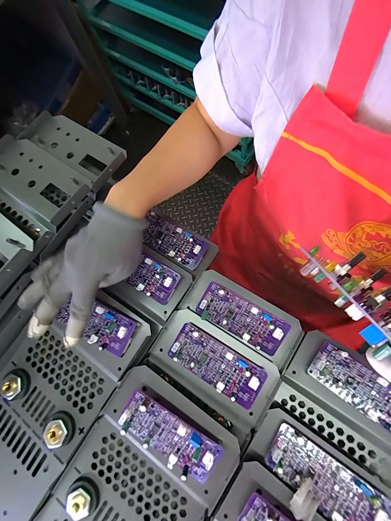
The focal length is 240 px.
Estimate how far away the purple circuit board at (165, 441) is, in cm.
25.2
